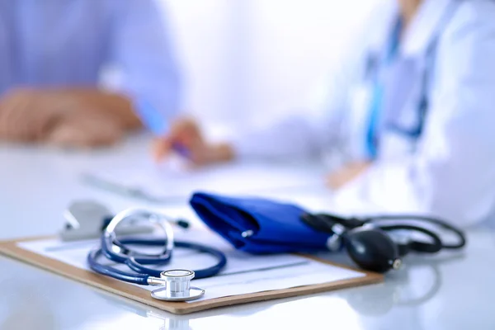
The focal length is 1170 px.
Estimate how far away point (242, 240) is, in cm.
110.7
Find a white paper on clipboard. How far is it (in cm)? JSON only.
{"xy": [223, 283], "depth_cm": 101.3}
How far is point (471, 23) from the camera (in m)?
1.51
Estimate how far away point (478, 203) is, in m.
1.41
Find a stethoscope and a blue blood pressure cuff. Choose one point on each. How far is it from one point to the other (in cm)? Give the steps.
Stethoscope: pixel (143, 260), depth ≈ 104.6 cm
Blue blood pressure cuff: pixel (257, 223), depth ≈ 112.2 cm
Offset across the image ≈ 10.6 cm
Depth offset = 112.2 - 104.6 = 7.6 cm
Total distance = sqrt(offset across the image^2 + depth offset^2) = sqrt(10.6^2 + 7.6^2) = 13.0 cm
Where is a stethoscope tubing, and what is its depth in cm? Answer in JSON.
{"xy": [148, 260], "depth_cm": 104.7}
